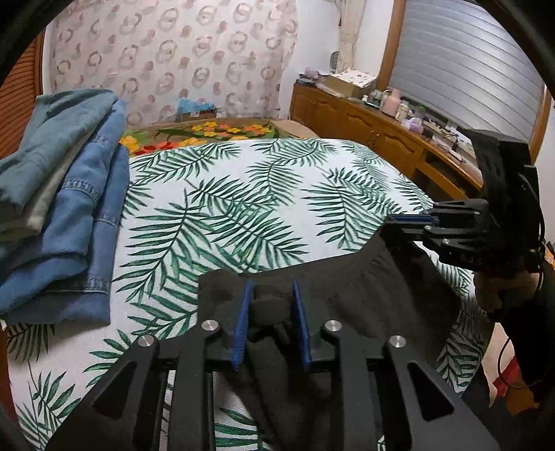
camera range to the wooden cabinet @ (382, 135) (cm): 118.3
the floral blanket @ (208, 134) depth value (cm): 97.3
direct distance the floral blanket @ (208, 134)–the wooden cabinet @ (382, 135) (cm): 107.7
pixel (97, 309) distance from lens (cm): 10.7
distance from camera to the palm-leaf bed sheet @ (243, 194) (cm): 23.3
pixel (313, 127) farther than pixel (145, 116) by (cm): 37.3
